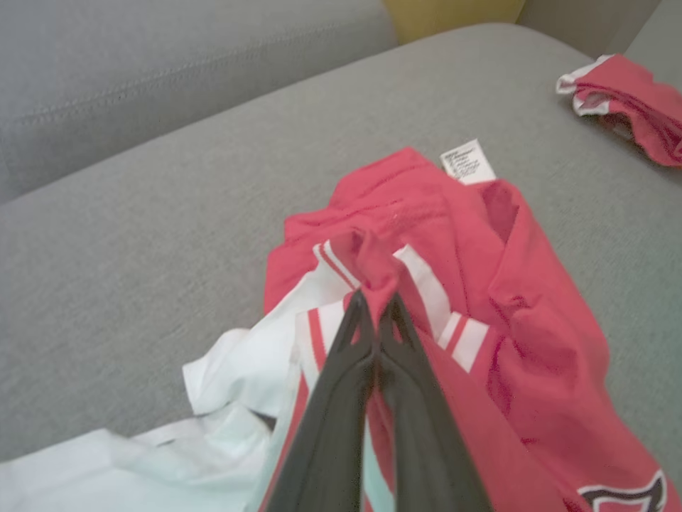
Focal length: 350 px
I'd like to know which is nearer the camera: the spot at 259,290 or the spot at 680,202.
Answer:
The spot at 259,290.
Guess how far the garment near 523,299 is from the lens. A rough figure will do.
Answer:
15 centimeters.
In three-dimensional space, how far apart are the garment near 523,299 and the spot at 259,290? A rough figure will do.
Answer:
13 centimeters.
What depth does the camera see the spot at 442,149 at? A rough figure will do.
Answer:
27 centimeters.
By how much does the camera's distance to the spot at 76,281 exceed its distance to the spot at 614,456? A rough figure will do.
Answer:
7 centimeters.
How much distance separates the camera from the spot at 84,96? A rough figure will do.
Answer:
33 centimeters.
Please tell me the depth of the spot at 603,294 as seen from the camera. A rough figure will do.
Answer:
21 centimeters.
